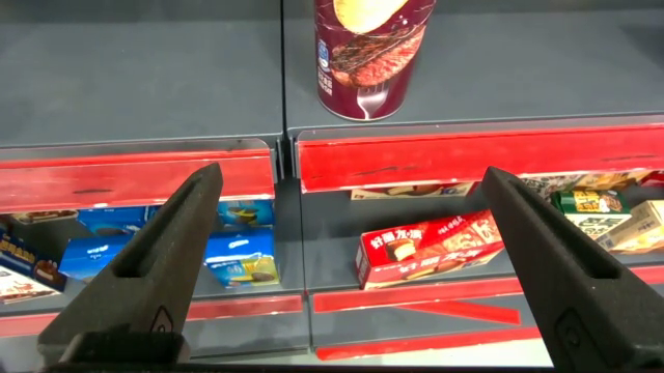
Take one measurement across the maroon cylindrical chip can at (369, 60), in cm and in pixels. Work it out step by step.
Actual size ~ 6.4 cm
Opposite edges: (316, 60), (413, 60)
Apparent size = 413 - 316 = 97 px
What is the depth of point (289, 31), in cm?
30.7
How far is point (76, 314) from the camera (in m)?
0.07
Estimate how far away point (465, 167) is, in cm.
28.5
